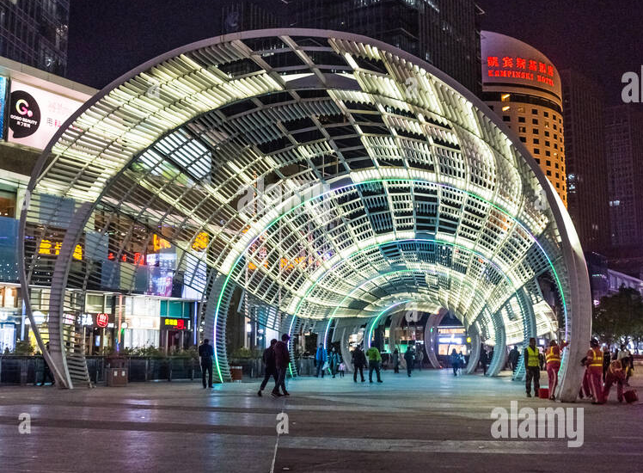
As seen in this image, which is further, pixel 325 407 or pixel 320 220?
pixel 320 220

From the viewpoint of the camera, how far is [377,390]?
29.0 m

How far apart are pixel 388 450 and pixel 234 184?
20573mm

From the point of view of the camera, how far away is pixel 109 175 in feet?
83.7

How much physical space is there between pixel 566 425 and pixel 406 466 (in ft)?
21.5

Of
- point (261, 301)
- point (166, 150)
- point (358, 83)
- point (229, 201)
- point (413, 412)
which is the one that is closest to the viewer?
point (413, 412)

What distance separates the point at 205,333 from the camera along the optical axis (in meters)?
32.6

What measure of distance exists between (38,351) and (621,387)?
22.7 metres

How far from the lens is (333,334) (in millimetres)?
51246

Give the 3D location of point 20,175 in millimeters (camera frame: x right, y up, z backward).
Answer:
(-18305, 3738, -48176)

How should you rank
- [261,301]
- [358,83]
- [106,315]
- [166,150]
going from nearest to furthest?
[358,83] < [166,150] < [261,301] < [106,315]

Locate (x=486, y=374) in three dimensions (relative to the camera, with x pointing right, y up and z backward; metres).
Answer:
(9.63, -8.06, -47.56)

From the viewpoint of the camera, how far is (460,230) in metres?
35.3

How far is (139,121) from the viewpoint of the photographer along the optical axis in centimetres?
2401

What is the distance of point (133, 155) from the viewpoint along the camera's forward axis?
25.2m

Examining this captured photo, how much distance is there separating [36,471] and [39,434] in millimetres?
4164

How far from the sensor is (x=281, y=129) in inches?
1074

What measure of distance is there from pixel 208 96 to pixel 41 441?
14.1m

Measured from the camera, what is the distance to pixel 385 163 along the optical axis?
103 feet

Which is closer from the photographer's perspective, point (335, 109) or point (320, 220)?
point (335, 109)

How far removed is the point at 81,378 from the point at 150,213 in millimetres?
6333

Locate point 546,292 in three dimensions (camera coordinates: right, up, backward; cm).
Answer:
(1259, -316, -4591)

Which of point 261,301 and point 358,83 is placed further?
point 261,301
